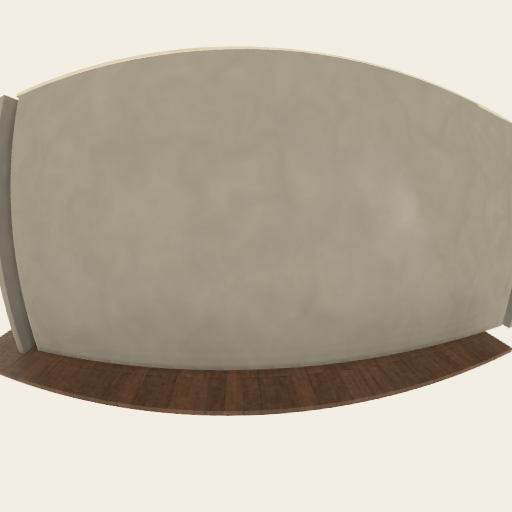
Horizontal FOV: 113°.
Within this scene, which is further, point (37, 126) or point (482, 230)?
point (482, 230)

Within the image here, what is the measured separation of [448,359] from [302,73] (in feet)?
9.690

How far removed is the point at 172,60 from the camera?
5.164ft

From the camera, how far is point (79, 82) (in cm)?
152.5

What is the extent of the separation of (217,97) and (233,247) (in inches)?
45.27

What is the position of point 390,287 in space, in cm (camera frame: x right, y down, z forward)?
(118.9, 27.8, 207.7)

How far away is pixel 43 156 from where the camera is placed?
5.354 feet

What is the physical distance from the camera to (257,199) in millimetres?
1855

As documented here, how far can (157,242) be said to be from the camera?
186.9 cm

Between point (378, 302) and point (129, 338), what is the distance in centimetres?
221.4

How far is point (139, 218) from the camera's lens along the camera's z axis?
5.976 ft

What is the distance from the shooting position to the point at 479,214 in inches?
78.98

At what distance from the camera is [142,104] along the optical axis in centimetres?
163.8

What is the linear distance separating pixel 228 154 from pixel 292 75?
830mm

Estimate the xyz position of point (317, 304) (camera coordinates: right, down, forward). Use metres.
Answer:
(0.502, 0.396, 2.055)

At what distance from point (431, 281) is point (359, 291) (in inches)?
32.36

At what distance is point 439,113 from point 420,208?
99.7cm

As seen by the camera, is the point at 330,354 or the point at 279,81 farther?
the point at 330,354

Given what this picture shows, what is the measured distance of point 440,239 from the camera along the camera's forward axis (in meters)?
2.024

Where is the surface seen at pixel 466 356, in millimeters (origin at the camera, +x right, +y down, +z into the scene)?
(2204, 1052, 1948)
